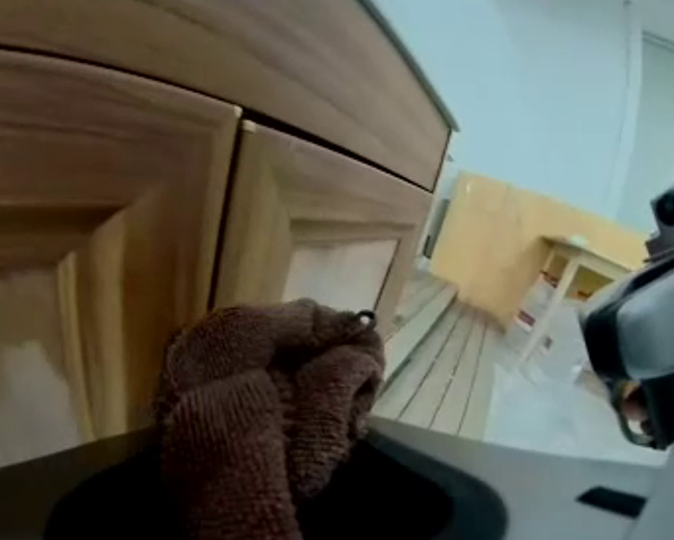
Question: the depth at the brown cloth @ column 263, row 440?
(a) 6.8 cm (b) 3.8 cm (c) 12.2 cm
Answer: (a) 6.8 cm

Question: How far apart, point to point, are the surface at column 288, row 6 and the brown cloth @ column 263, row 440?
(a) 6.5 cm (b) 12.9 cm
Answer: (b) 12.9 cm

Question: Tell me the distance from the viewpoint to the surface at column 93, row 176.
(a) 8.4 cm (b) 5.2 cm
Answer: (b) 5.2 cm

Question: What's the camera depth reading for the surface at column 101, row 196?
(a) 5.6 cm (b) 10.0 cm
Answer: (a) 5.6 cm

